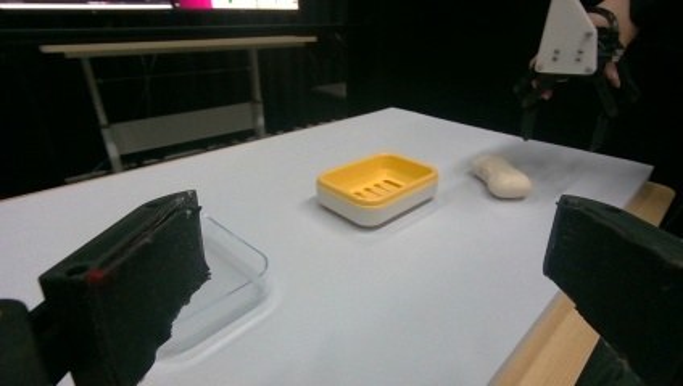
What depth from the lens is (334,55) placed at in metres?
2.180

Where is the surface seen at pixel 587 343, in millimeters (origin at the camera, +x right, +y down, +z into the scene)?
(184, 112, 257)

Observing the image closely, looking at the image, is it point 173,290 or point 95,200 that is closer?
point 173,290

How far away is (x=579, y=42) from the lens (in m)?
0.339

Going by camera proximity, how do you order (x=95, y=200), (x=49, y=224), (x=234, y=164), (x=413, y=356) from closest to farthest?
(x=413, y=356), (x=49, y=224), (x=95, y=200), (x=234, y=164)

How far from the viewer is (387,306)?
26.3 centimetres

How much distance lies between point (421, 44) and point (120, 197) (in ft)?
3.111

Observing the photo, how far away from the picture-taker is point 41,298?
0.884 ft

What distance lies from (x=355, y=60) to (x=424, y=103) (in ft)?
1.395

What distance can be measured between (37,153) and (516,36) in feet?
5.908

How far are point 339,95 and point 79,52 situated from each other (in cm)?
111.1

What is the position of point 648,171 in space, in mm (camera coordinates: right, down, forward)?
(442, -31, 496)

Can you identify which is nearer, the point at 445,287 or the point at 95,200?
the point at 445,287

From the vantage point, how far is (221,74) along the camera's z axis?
1854 millimetres

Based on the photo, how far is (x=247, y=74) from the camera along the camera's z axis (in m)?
1.922

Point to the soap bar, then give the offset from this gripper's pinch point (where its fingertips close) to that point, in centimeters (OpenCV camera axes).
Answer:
(503,174), offset (18.5, -2.8, 30.4)

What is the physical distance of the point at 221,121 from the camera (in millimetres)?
1817

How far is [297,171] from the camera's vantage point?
499mm

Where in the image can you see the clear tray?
[218,282]

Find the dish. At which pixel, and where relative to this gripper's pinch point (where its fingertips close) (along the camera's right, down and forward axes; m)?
(376, 187), offset (0.034, -0.013, 0.316)
